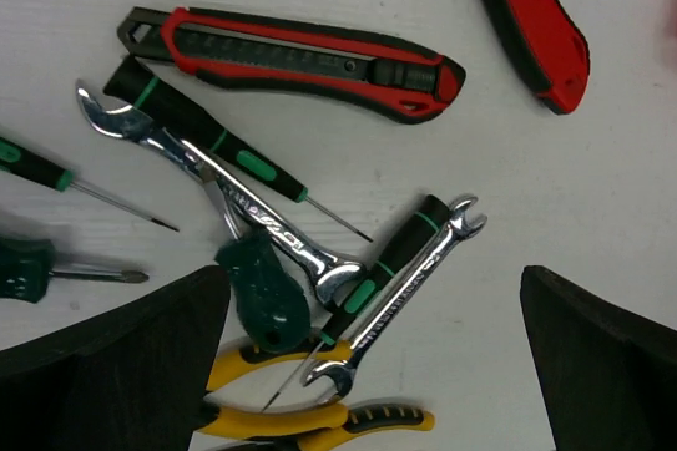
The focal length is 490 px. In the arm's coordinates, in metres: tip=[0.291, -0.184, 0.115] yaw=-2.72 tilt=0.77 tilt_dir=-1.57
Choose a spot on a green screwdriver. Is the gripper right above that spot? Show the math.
Green screwdriver: at (10, 158)
Spot straight below the gripper: (300, 213)
Offset right in the picture ~ -0.121 m
Offset up in the picture ~ 0.034 m
Picture right, in the arm's axes = (cos(yaw), sin(yaw)) = (cos(-2.72), sin(-2.72)) = (-0.912, -0.409)
Picture up, in the arm's axes = (-sin(yaw), cos(yaw)) = (0.409, -0.912)
Move = offset right * picture right + offset up * picture up = -0.121 * (-0.912, -0.409) + 0.034 * (0.409, -0.912) = (0.124, 0.018) m
Target = tip + move = (0.291, -0.184) + (0.124, 0.018) = (0.415, -0.166) m
Length of the move = sqrt(0.124**2 + 0.018**2) = 0.125 m
Lined up (within 0.02 m)? 0.125 >= 0.02, so no
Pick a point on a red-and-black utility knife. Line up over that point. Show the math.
Red-and-black utility knife: at (395, 77)
Spot straight below the gripper: (300, 213)
Offset right in the picture ~ 0.046 m
Offset up in the picture ~ 0.068 m
Picture right, in the arm's axes = (cos(yaw), sin(yaw)) = (cos(-2.72), sin(-2.72)) = (-0.912, -0.409)
Picture up, in the arm's axes = (-sin(yaw), cos(yaw)) = (0.409, -0.912)
Move = offset right * picture right + offset up * picture up = 0.046 * (-0.912, -0.409) + 0.068 * (0.409, -0.912) = (-0.014, -0.081) m
Target = tip + move = (0.291, -0.184) + (-0.014, -0.081) = (0.277, -0.265) m
Length of the move = sqrt((-0.014)**2 + (-0.081)**2) = 0.082 m
Lined up before moving (within 0.02 m)? 0.082 >= 0.02, so no
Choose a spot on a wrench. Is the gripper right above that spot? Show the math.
Wrench: at (459, 228)
Spot straight below the gripper: (300, 213)
Offset right in the picture ~ 0.092 m
Offset up in the picture ~ -0.015 m
Picture right, in the arm's axes = (cos(yaw), sin(yaw)) = (cos(-2.72), sin(-2.72)) = (-0.912, -0.409)
Picture up, in the arm's axes = (-sin(yaw), cos(yaw)) = (0.409, -0.912)
Move = offset right * picture right + offset up * picture up = 0.092 * (-0.912, -0.409) + (-0.015) * (0.409, -0.912) = (-0.090, -0.024) m
Target = tip + move = (0.291, -0.184) + (-0.090, -0.024) = (0.201, -0.208) m
Length of the move = sqrt((-0.090)**2 + (-0.024)**2) = 0.093 m
Lined up (within 0.02 m)? 0.093 >= 0.02, so no
